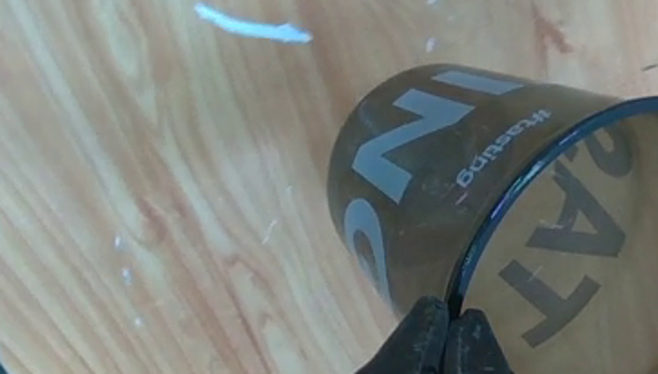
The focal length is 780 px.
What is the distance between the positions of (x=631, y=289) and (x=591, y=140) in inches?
1.53

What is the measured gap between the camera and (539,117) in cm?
15.0

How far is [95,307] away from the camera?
25.7 centimetres

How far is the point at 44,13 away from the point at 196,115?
4.7cm

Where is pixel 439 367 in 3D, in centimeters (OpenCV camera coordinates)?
(1.6, 2.5, 10.7)

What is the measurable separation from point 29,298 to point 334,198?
0.334 ft

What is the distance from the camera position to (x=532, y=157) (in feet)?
0.455

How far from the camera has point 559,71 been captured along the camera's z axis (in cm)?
27.0

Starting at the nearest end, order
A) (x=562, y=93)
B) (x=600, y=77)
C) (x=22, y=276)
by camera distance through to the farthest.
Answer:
(x=562, y=93), (x=22, y=276), (x=600, y=77)

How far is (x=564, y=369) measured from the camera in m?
0.180

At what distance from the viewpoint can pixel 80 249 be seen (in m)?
0.250

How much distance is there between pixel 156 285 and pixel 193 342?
0.078 feet

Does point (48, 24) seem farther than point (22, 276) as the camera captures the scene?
No

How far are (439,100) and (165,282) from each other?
120 millimetres

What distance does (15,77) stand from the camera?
231mm

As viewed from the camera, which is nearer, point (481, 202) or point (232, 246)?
point (481, 202)

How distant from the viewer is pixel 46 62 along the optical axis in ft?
0.759

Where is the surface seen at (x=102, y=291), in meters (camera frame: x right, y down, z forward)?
(-0.068, 0.033, 0.256)

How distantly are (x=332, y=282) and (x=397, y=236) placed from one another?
0.112 m

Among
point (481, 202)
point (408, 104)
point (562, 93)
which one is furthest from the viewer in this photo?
point (408, 104)

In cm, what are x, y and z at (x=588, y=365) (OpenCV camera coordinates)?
(6.3, 4.3, 18.0)

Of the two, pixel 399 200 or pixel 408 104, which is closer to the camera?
pixel 399 200

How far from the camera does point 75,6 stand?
229mm
